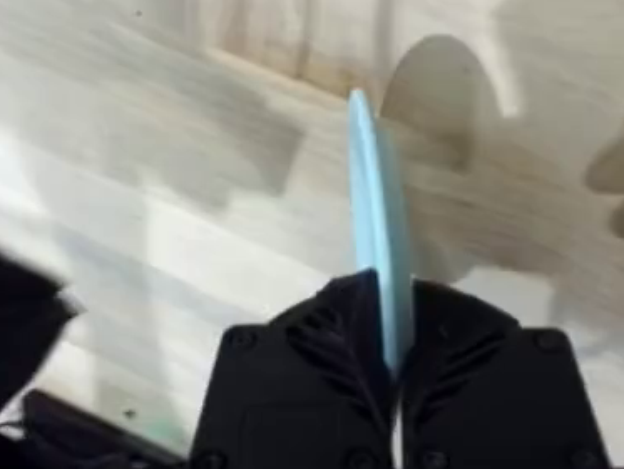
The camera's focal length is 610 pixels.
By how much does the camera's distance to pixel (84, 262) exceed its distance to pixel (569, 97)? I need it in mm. 155 millimeters.
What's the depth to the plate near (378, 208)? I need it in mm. 174 millimeters.
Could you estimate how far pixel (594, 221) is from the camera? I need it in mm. 247 millimeters.
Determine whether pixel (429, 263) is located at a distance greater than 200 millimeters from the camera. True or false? True.
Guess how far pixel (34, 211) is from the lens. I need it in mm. 382 millimeters.
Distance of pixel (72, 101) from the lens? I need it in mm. 332 millimeters.
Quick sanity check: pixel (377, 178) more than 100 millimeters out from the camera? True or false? True.
